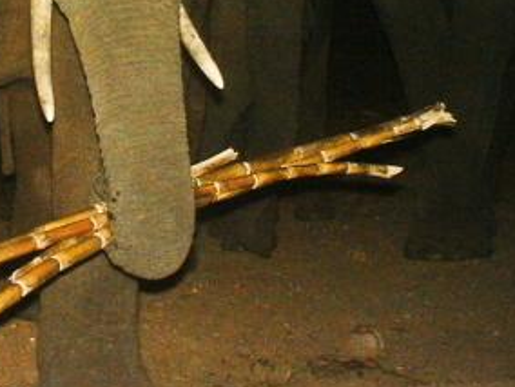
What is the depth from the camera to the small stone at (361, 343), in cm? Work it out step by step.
Edge pixels: (343, 345), (385, 345)
True size parallel to the image plane ≈ 15.3 cm
Size in the image = 385 − 343 = 42 px
Focal length ≈ 1600 px
Depth = focal length × true size ÷ size in the image = 1600 × 15.3 ÷ 42 = 582.9 cm
